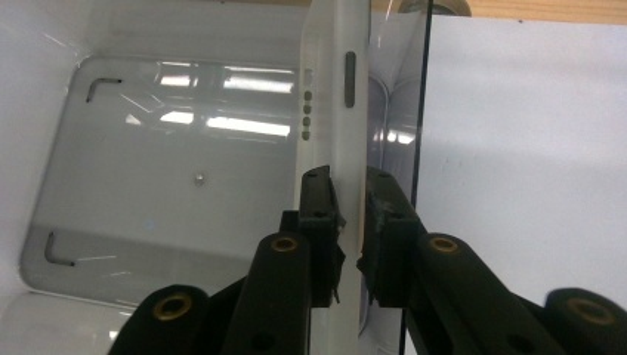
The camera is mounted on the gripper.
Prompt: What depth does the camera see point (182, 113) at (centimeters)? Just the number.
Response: 21.5

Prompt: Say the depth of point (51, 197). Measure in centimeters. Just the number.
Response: 21.4

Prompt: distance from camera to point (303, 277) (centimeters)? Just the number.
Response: 6.2

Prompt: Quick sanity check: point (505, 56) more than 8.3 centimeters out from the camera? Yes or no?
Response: Yes

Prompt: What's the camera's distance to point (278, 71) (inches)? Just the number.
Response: 8.4

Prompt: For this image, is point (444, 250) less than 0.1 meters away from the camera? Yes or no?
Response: Yes

